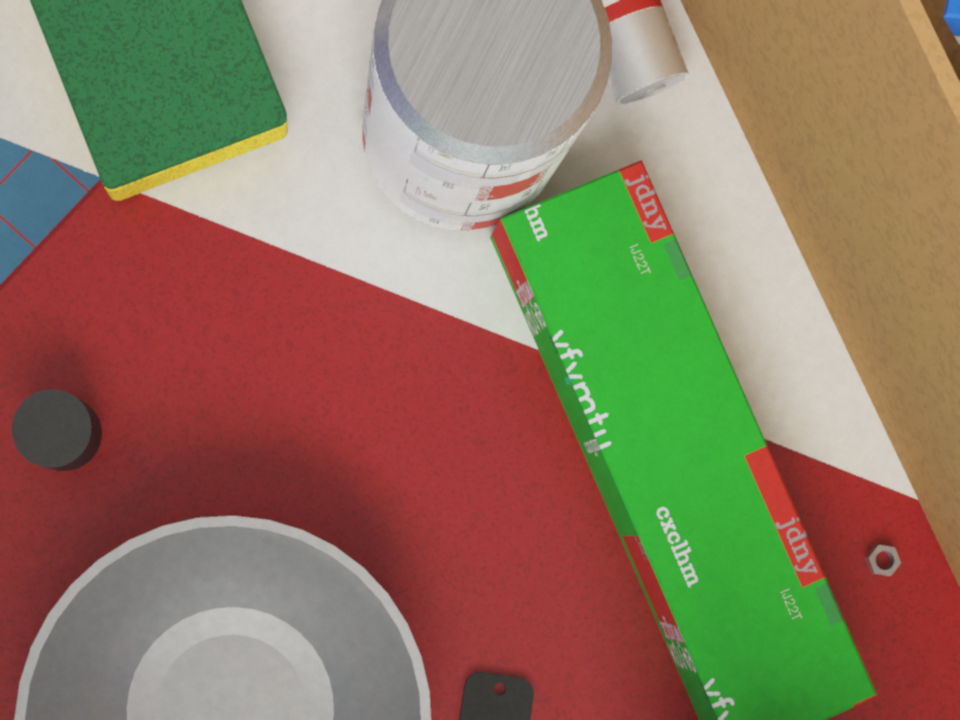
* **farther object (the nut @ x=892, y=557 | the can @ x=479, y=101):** The nut
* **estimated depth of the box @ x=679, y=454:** 59.8 centimetres
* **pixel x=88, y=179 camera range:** 128.4 centimetres
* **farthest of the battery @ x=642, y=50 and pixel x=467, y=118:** The battery @ x=642, y=50
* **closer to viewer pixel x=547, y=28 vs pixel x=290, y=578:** Pixel x=547, y=28
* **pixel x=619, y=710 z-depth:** 62.9 centimetres
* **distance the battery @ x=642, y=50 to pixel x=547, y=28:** 10.7 centimetres
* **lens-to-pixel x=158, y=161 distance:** 60.4 centimetres
